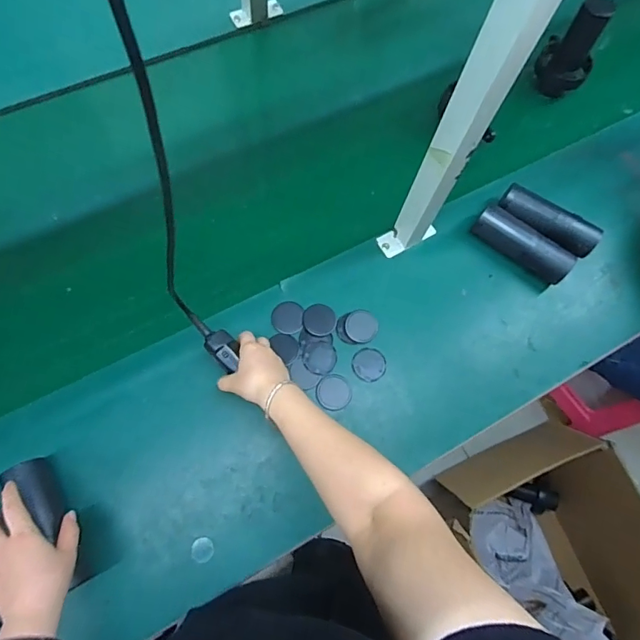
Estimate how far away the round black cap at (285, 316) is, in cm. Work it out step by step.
Endpoints: (287, 301), (287, 334)
Actual size ≈ 5.1 cm
Size in pixels = 334 - 301 = 33 px
Focal length ≈ 470 px
Depth = focal length × actual size / size in pixels = 470 × 5.1 / 33 = 72.6 cm
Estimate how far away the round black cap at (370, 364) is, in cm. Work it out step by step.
Endpoints: (351, 364), (386, 364)
Actual size ≈ 5.3 cm
Size in pixels = 386 - 351 = 35 px
Depth = focal length × actual size / size in pixels = 470 × 5.3 / 35 = 71.2 cm
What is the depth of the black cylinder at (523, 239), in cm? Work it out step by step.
Endpoints: (479, 215), (567, 274)
Actual size ≈ 16.9 cm
Size in pixels = √((567 - 479)² + (274 - 215)²) = 106 px
Depth = focal length × actual size / size in pixels = 470 × 16.9 / 106 = 74.9 cm
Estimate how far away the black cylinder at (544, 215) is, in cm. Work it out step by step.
Endpoints: (506, 190), (595, 247)
Actual size ≈ 17.3 cm
Size in pixels = √((595 - 506)² + (247 - 190)²) = 106 px
Depth = focal length × actual size / size in pixels = 470 × 17.3 / 106 = 76.7 cm
